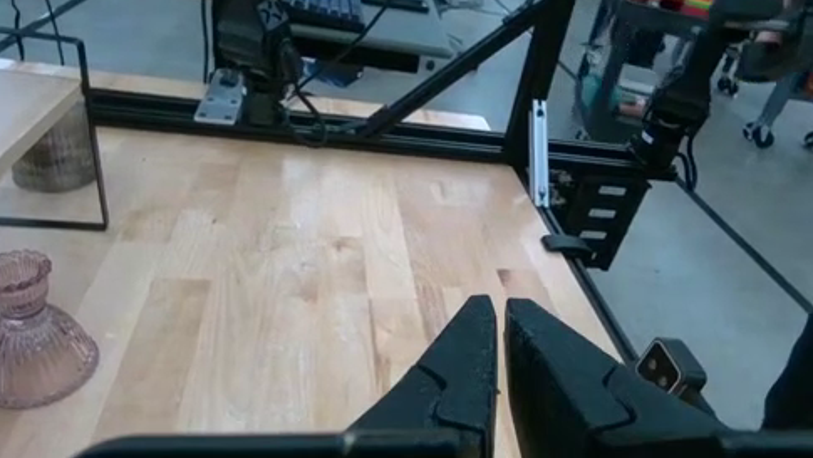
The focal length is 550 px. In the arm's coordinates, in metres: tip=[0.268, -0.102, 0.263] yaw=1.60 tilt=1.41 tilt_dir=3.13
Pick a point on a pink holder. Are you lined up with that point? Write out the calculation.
Pink holder: pixel (27, 329)
Going straight down, the gripper lands: below the image
Gap right in the image ≈ -0.238 m
Gap up in the image ≈ 0.180 m
Image right, in the arm's axes = (cos(yaw), sin(yaw)) = (cos(1.60), sin(1.60)) = (-0.029, 1.000)
Image up, in the arm's axes = (-sin(yaw), cos(yaw)) = (-1.000, -0.029)
Move = gap right × image right + gap up × image up = -0.238 × (-0.029, 1.000) + 0.180 × (-1.000, -0.029) = (-0.173, -0.243) m
Target = tip + move = (0.268, -0.102) + (-0.173, -0.243) = (0.095, -0.345) m
Length of the move = √((-0.173)² + (-0.243)²) = 0.298 m
Lined up (within 0.02 m)? 0.298 ≥ 0.02, so no
